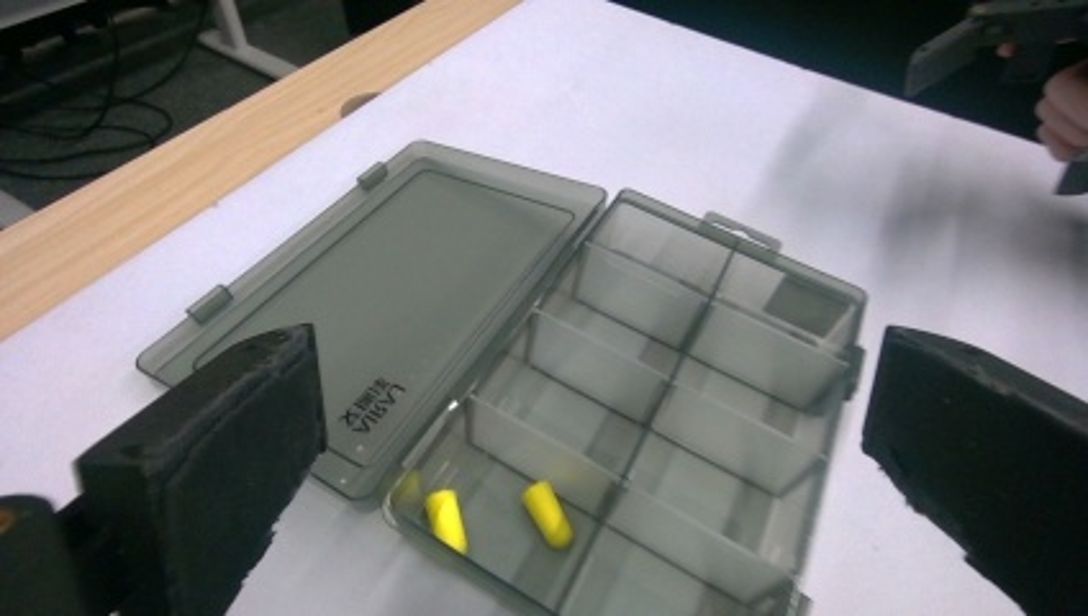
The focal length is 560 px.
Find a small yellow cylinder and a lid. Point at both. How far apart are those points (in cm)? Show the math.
Small yellow cylinder: at (537, 496), depth: about 21.6 cm
Lid: at (386, 275), depth: about 29.2 cm
Gap in the image plane: about 12.1 cm
Depth gap = 29.2 - 21.6 = 7.6 cm
Distance = sqrt(gap in the image plane^2 + depth gap^2) = sqrt(12.1^2 + 7.6^2) = 14.3 cm
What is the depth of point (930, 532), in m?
0.24
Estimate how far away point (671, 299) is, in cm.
26.0
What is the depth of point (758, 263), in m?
0.28
